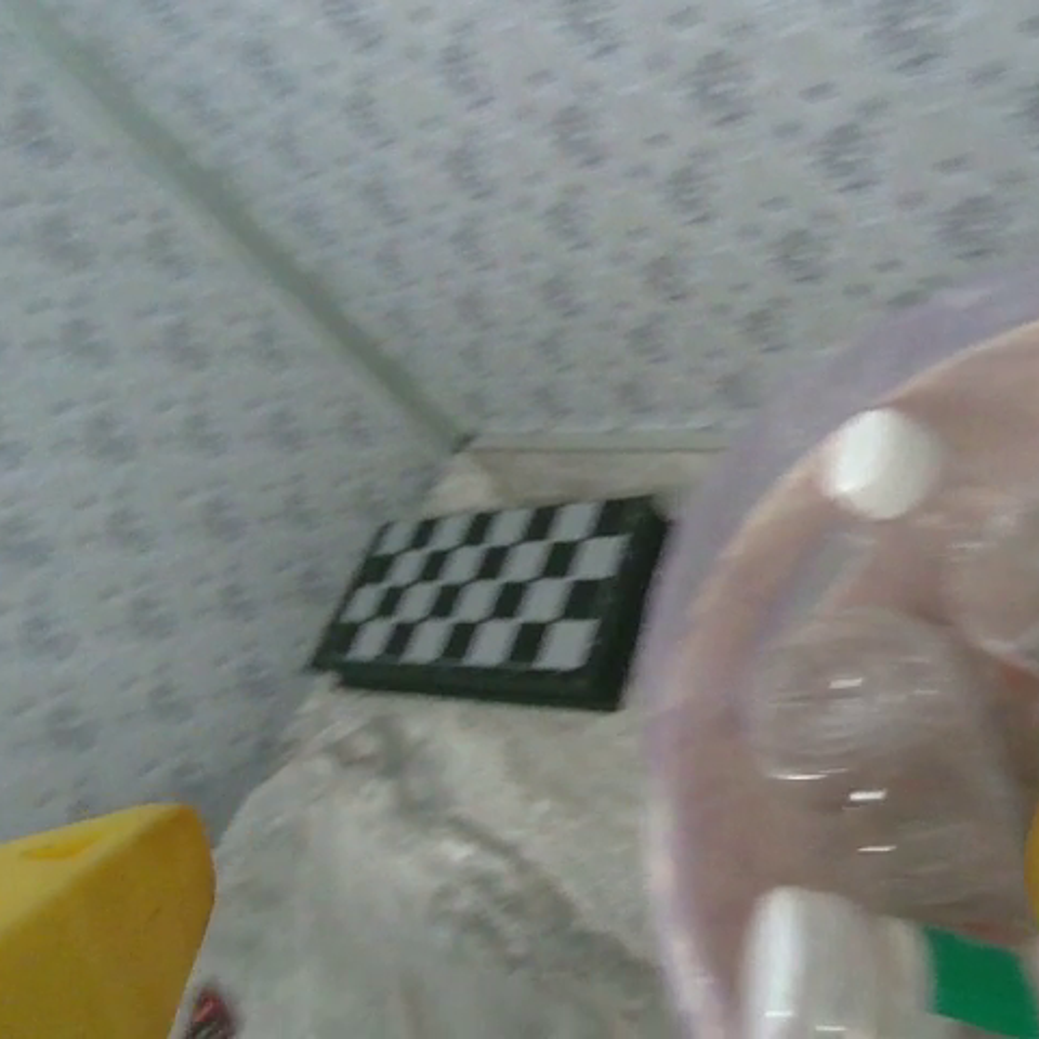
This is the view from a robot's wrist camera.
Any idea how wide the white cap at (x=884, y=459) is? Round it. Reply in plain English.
4 cm wide.
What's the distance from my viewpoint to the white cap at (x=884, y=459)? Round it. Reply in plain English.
About 26 cm.
